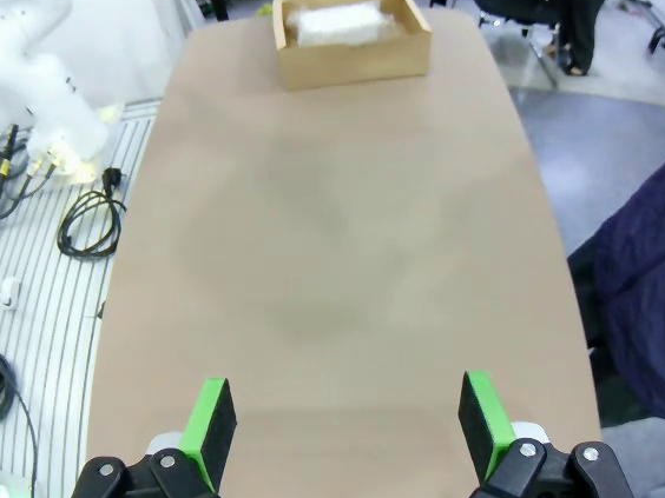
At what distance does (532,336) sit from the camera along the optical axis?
44.8cm

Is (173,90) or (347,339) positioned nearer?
(347,339)

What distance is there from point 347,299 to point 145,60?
6.056 feet

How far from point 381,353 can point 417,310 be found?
66 millimetres

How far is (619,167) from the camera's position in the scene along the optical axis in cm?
170.1

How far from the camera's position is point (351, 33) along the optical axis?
0.690m

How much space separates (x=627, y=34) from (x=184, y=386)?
3.465 m

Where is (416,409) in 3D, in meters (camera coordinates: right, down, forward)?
(0.088, 0.166, 0.420)

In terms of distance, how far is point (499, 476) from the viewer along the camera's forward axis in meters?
0.083

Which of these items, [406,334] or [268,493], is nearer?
[268,493]

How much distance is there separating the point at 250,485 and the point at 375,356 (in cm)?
19.3

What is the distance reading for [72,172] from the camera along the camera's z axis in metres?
0.788

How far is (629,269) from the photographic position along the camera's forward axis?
1.810 feet

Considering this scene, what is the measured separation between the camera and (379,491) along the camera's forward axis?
0.380m

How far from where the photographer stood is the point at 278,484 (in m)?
0.389

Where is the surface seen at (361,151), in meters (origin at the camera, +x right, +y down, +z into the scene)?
(0.041, -0.139, 0.599)

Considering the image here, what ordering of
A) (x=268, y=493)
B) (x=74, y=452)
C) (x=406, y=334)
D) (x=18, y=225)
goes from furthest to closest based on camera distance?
1. (x=18, y=225)
2. (x=74, y=452)
3. (x=406, y=334)
4. (x=268, y=493)

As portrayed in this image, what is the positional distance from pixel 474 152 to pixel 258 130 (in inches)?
12.72

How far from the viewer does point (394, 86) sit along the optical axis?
2.189ft

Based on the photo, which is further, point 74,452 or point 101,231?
point 101,231

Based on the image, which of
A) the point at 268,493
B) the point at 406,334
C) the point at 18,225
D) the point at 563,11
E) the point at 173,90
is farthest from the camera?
the point at 563,11

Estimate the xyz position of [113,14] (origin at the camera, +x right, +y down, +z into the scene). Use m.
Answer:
(-0.960, -1.037, 1.520)

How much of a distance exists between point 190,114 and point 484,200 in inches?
19.04
